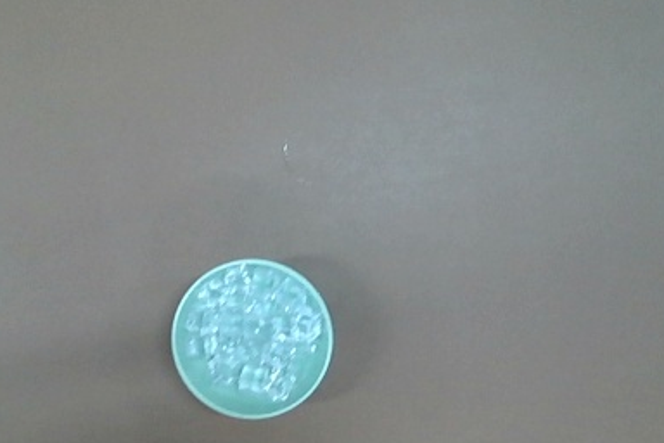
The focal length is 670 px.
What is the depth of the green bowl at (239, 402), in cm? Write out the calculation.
True size ~ 13.6 cm
Edges: (172, 340), (332, 340)
Size in the image = 332 - 172 = 160 px
Distance from the camera = focal length * true size / size in the image = 670 * 13.6 / 160 = 57.0 cm
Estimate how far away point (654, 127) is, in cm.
58.2
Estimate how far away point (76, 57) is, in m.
0.581
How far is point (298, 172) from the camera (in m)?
0.591
